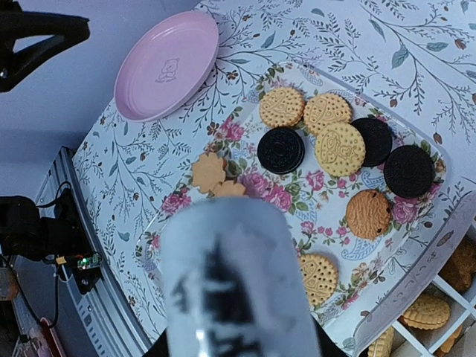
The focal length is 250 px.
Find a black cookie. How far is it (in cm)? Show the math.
Position in the image: (281, 145)
Endpoints: (264, 134), (297, 167)
Apparent size = √((297 - 264)² + (167 - 134)²) = 47 px
True size ≈ 4.6 cm
Depth = focal length × true size / apparent size = 250 × 4.6 / 47 = 24.5 cm
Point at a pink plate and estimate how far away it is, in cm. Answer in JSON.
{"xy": [171, 61], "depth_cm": 35.5}
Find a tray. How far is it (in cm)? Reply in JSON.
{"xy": [313, 197], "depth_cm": 22.6}
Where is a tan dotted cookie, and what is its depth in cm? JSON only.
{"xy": [369, 210], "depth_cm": 19.6}
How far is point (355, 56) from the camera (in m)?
0.240
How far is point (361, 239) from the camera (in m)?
0.200
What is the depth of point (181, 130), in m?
0.319
